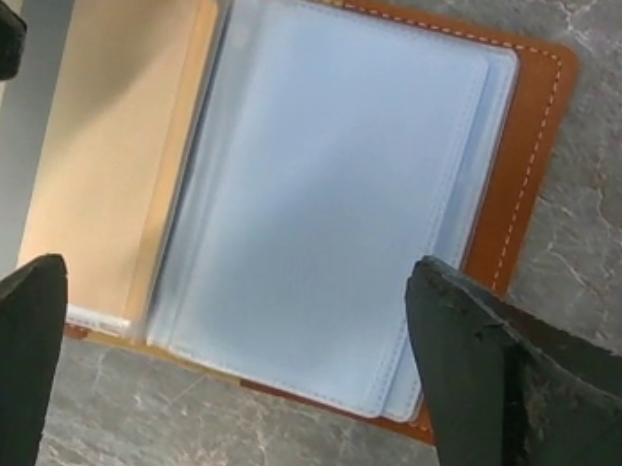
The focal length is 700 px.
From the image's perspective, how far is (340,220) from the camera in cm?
17.5

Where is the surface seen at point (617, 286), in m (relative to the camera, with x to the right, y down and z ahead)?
(0.077, 0.013, 0.184)

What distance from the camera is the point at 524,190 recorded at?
17.4 centimetres

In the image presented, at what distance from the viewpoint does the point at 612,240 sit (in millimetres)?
183

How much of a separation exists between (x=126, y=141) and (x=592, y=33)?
0.12 meters

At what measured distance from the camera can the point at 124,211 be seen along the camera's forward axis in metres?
0.17

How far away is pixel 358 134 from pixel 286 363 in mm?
60

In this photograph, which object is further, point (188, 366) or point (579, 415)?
point (188, 366)

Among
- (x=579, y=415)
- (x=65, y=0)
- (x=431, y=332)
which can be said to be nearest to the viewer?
(x=579, y=415)

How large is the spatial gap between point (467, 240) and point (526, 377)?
0.08m

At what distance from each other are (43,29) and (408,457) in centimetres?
14.7

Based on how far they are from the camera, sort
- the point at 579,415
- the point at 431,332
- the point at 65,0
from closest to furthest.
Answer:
1. the point at 579,415
2. the point at 431,332
3. the point at 65,0

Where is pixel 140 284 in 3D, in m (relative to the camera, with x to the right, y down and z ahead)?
(-0.044, 0.013, 0.179)

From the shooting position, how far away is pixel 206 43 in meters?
0.17

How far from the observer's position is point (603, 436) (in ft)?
0.25

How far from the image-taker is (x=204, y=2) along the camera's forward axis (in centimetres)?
16.7

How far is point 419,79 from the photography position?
0.554 ft

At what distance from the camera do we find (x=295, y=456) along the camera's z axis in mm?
195

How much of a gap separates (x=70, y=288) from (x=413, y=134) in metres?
0.10

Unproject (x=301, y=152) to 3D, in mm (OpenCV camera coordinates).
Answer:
(-3, -20, 173)

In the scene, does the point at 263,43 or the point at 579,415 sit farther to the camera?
the point at 263,43

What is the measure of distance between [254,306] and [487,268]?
0.190 feet
